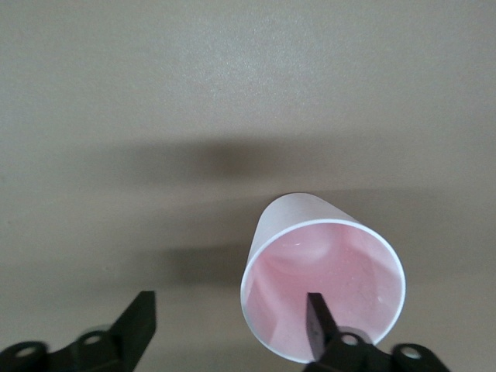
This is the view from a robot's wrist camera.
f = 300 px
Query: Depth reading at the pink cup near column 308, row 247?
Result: 8.5 inches
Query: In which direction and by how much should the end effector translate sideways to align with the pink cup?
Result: 2.1 inches to the right
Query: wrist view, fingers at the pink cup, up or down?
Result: Up
